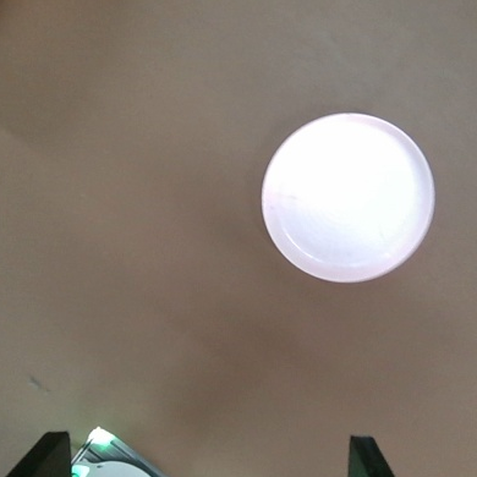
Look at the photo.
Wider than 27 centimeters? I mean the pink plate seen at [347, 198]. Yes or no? No
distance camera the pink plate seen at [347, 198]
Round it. 53 centimeters
